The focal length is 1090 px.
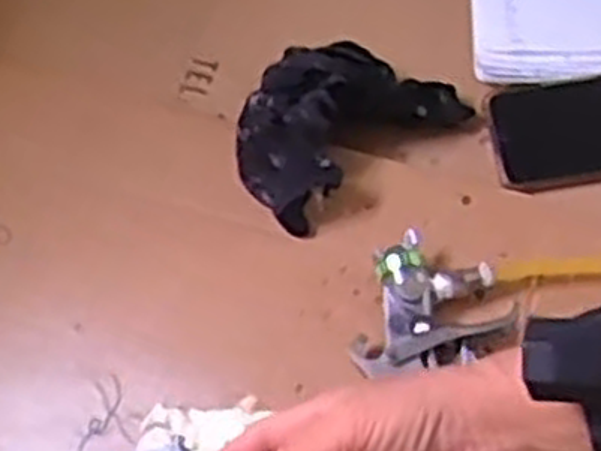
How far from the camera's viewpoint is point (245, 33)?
0.80 m

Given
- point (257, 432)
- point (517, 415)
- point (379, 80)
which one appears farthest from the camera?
point (379, 80)

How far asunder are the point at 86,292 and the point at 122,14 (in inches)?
8.46

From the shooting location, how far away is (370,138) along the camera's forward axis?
737 mm

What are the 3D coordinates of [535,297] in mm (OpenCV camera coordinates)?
(147, 45, 679)

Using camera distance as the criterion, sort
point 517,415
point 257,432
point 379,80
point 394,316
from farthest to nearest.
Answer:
point 379,80 → point 394,316 → point 257,432 → point 517,415

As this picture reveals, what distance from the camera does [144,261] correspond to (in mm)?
716

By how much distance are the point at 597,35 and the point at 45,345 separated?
0.43 meters

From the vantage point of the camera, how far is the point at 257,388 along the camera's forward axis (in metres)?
0.67

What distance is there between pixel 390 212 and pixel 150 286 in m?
0.16

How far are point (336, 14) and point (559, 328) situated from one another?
43.2 cm

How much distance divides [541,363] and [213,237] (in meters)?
0.34

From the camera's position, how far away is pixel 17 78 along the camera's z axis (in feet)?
2.52

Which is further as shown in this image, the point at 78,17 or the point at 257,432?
the point at 78,17

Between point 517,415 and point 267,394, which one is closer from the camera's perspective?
point 517,415

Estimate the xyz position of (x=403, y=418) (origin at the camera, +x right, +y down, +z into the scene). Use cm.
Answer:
(4.5, 8.4, 47.7)

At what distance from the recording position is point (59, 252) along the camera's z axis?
721mm

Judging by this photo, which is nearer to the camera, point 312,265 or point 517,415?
point 517,415

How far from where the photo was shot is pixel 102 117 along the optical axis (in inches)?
30.06

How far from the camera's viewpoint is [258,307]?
2.281 feet

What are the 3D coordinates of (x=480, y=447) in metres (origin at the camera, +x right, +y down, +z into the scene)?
(0.079, 0.097, 0.479)

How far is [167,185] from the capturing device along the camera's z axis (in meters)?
0.74

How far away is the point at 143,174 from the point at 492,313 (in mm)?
255
